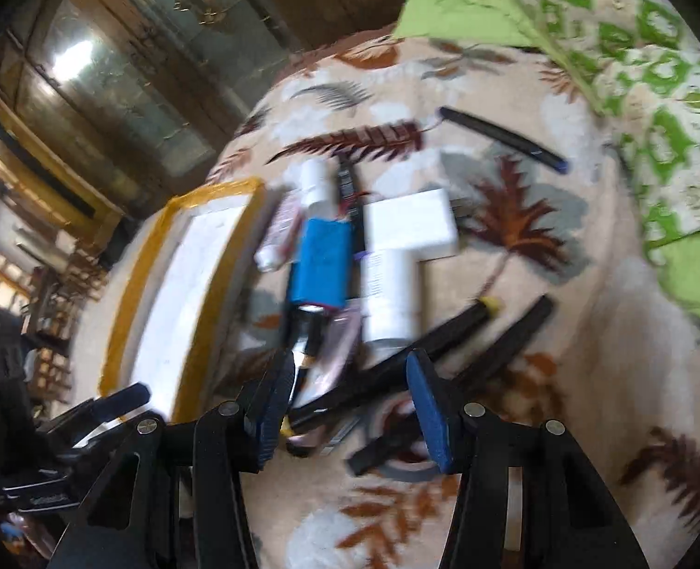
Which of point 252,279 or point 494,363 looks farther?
point 252,279

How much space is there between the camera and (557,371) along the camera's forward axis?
124 millimetres

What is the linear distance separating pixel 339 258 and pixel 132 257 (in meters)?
2.447

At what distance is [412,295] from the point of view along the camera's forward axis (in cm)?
17.0

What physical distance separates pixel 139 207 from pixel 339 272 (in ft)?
8.629

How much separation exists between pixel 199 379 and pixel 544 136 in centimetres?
36.7

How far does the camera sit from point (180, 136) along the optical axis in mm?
1303

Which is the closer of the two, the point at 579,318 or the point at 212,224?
the point at 579,318

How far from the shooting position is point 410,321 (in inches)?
6.34

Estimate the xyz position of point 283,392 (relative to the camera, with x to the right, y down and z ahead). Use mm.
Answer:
(-24, 38, 95)

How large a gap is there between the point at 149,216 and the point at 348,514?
9.058 ft

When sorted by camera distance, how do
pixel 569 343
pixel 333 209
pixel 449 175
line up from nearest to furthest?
pixel 569 343 → pixel 449 175 → pixel 333 209

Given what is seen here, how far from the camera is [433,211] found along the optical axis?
18.0 cm

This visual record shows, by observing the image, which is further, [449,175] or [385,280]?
[449,175]

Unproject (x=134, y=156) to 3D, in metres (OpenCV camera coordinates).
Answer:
(-1.496, -0.898, 1.423)

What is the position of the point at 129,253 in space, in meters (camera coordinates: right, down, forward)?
(-1.940, -0.279, 1.959)

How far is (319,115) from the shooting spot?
1.161 ft

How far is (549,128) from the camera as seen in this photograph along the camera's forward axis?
18.4cm

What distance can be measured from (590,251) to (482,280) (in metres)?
0.079

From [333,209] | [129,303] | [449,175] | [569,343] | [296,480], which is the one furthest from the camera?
[129,303]

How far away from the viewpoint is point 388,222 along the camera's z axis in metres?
0.191

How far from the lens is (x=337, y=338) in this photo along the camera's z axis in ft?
0.600

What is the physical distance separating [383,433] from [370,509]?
0.047m
